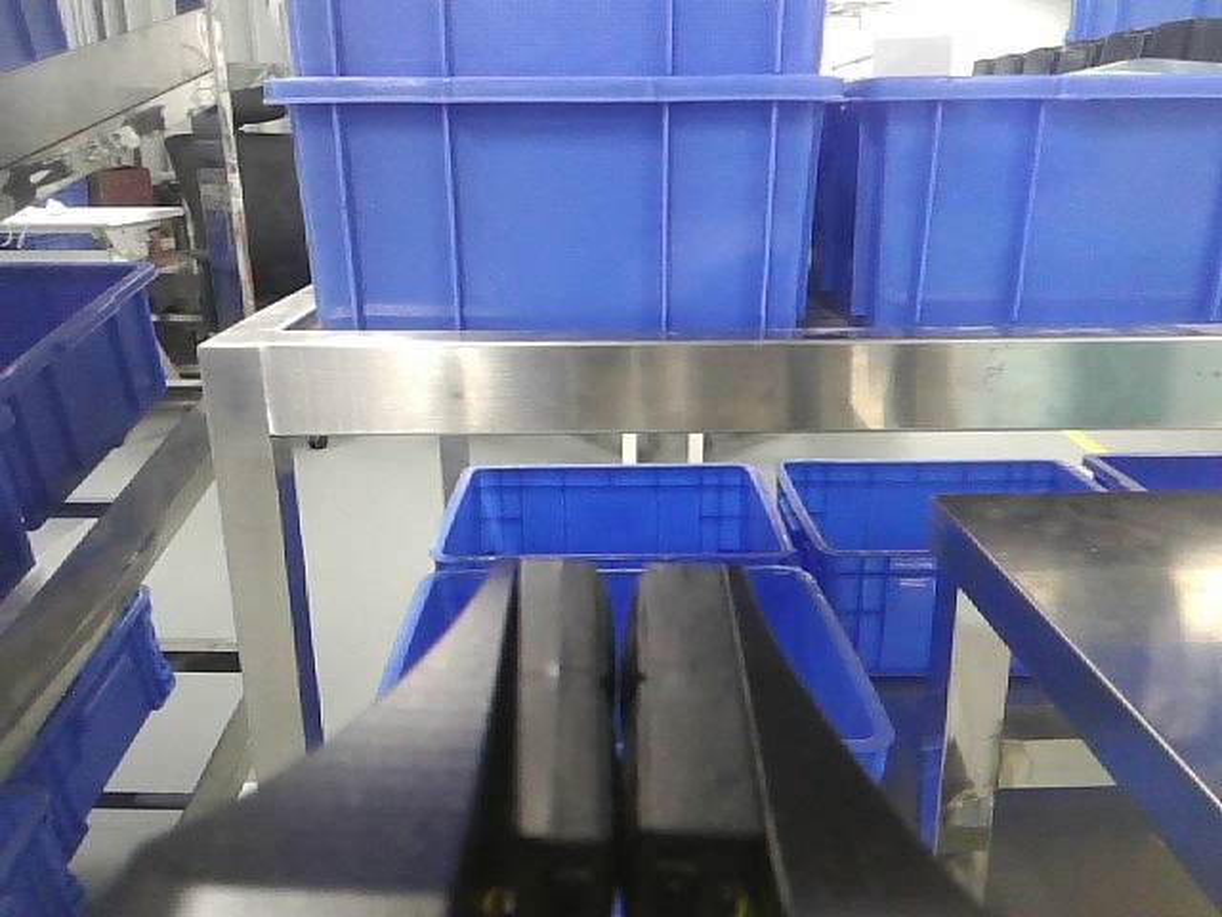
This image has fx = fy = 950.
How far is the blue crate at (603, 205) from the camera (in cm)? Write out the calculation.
Physical span ~ 32.1 cm
Opposite edges: (307, 207), (813, 204)
Span in the image = sqrt((813 - 307)**2 + (207 - 204)**2) = 506 px
Distance from the camera = focal length * physical span / span in the image = 950 * 32.1 / 506 = 60.3 cm
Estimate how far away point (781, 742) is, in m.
0.082
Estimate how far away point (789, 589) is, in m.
1.066
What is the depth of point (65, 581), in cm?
84.8
